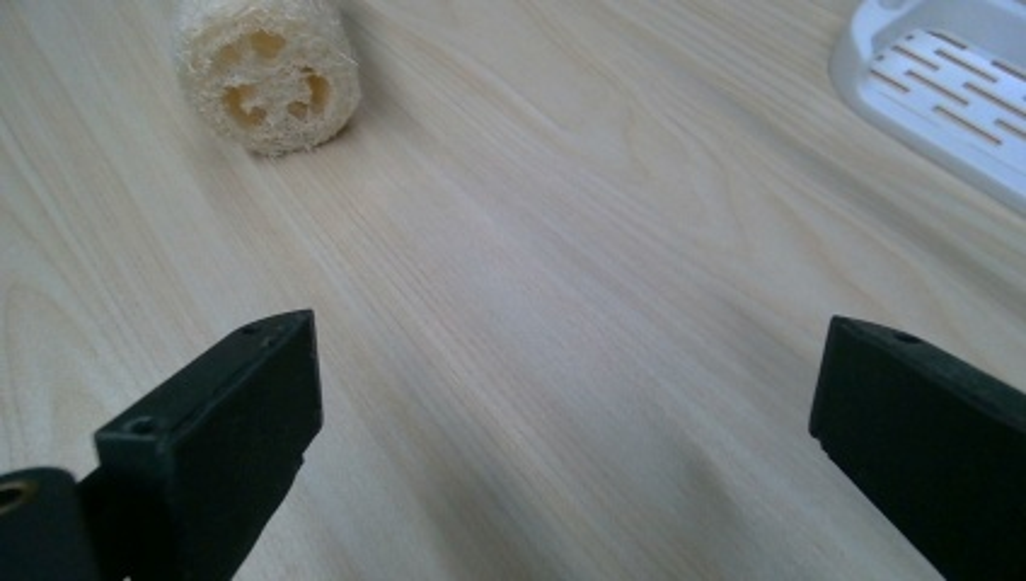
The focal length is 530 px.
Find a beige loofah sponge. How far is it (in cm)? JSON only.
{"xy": [264, 64], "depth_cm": 14.5}
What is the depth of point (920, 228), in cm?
15.3
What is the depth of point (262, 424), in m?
0.071
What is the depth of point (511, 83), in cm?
18.9
